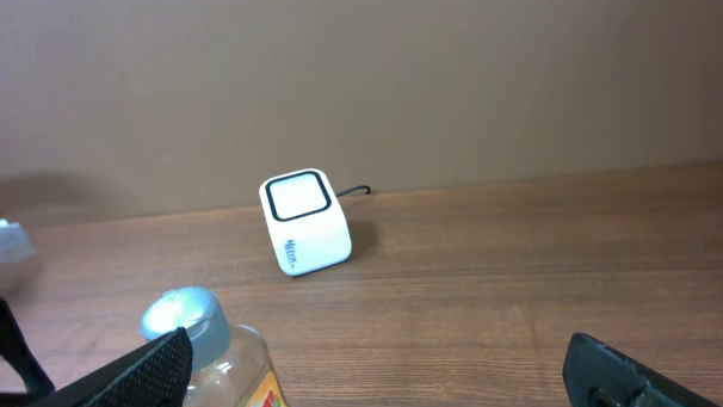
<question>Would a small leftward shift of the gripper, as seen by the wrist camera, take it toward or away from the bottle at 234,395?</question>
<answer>Toward.</answer>
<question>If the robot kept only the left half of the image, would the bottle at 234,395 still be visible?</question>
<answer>Yes.</answer>
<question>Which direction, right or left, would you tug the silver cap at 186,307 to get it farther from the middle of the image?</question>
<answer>Left.</answer>
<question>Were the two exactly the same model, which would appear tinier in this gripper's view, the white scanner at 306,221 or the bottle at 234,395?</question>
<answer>The white scanner.</answer>
